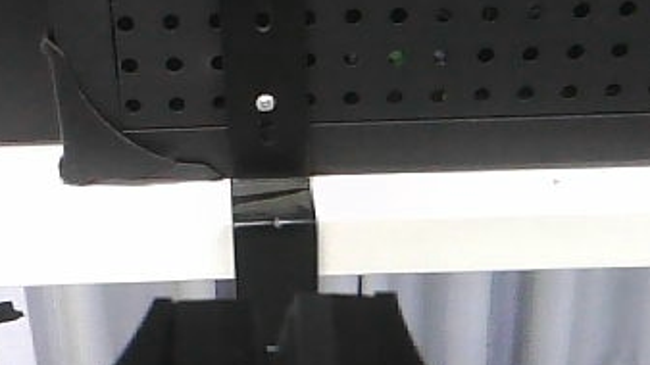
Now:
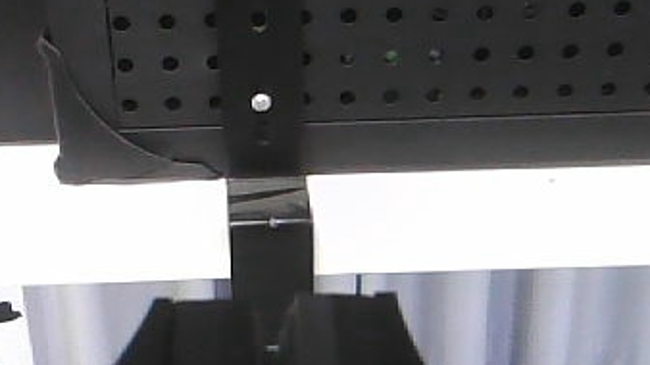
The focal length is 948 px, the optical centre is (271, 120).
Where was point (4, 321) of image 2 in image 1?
[7, 321]
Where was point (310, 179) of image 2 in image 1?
[314, 180]
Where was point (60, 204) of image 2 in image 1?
[64, 205]
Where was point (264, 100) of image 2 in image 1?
[268, 101]
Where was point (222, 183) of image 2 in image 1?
[226, 184]
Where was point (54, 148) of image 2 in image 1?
[58, 149]
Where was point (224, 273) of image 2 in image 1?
[227, 274]
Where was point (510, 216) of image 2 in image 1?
[514, 217]
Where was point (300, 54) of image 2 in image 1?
[305, 55]
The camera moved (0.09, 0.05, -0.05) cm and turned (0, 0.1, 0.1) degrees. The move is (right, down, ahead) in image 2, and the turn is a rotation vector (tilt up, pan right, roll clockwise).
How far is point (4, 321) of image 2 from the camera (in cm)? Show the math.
In image 1: (7, 321)
Lens distortion: small
With the camera's turn undone = (7, 321) rotated by (0, -0.1, -0.1) degrees = (6, 322)
Disparity in x = 6 - 4 = 2 px, too small to triangulate
Depth ≈ 68.5 cm
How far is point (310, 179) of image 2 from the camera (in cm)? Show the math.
In image 1: (314, 180)
Lens distortion: small
With the camera's turn undone = (314, 180) rotated by (0, -0.1, -0.1) degrees = (312, 180)
Disparity in x = 312 - 310 = 2 px, too small to triangulate
Depth ≈ 36.2 cm
